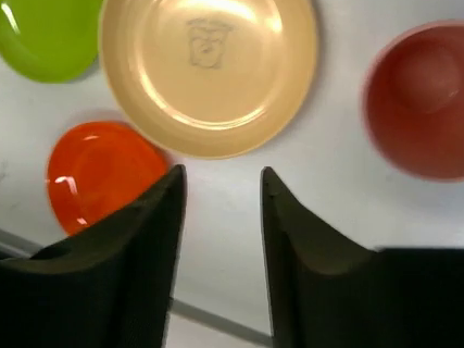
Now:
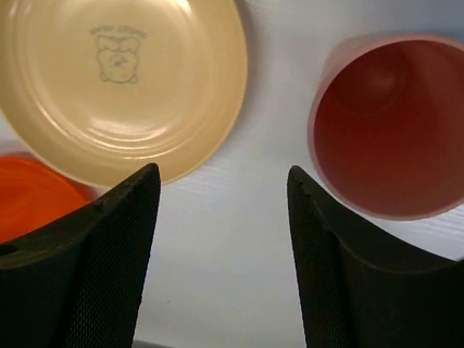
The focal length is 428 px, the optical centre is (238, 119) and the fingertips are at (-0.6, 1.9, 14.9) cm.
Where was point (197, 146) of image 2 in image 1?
[265, 125]
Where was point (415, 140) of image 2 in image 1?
[459, 129]
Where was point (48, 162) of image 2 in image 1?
[139, 129]
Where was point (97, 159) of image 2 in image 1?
[178, 131]
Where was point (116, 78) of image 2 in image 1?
[203, 63]
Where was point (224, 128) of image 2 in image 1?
[288, 113]
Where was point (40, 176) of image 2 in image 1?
[129, 141]
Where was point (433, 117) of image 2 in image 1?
out of view
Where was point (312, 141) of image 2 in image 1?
[364, 120]
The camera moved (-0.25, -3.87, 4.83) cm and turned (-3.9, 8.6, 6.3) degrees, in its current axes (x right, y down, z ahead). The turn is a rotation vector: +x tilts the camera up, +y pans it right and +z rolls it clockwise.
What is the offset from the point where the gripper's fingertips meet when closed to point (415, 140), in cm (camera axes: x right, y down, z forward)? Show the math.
In image 1: (459, 129)
Lens distortion: small
Without the rotation = (459, 129) rotated by (3.9, -8.6, -6.3) degrees = (382, 81)
Shift in y = 81 - 140 = -59 px
Pixels from centre = 81 - 119 = -38 px
Depth = (focal length * move down - pixels from centre * move ahead) / shift = (428 * (-3.87) - (-38) * 4.83) / (-59) = (-1656.36 - (-183.54)) / (-59) = -1472.82 / (-59) = 25.0 cm
Right of the camera = (x - centre x) * depth / focal length = (415 - 238) * 25.0 / 428 = 10.3 cm
Down from the camera = (y - centre y) * depth / focal length = (140 - 119) * 25.0 / 428 = 1.2 cm
From the fingertips = (right, down, depth) - fingertips = (10.3, 1.2, 25.0) - (-0.6, 1.9, 14.9) = (10.9, -0.7, 10.1) cm
Is that point where the fingertips would close? no
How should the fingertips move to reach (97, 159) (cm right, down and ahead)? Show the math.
In image 1: (178, 131)
Lens distortion: small
Without the rotation = (178, 131) rotated by (3.9, -8.6, -6.3) degrees = (111, 112)
Shift in y = 112 - 159 = -47 px
Pixels from centre = 112 - 119 = -7 px
Depth = (focal length * move down - pixels from centre * move ahead) / shift = (428 * (-3.87) - (-7) * 4.83) / (-47) = (-1656.36 - (-33.81)) / (-47) = -1622.55 / (-47) = 34.5 cm
Right of the camera = (x - centre x) * depth / focal length = (97 - 238) * 34.5 / 428 = -11.4 cm
Down from the camera = (y - centre y) * depth / focal length = (159 - 119) * 34.5 / 428 = 3.2 cm
From the fingertips = (right, down, depth) - fingertips = (-11.4, 3.2, 34.5) - (-0.6, 1.9, 14.9) = (-10.8, 1.3, 19.6) cm
Is that point where the fingertips would close? no
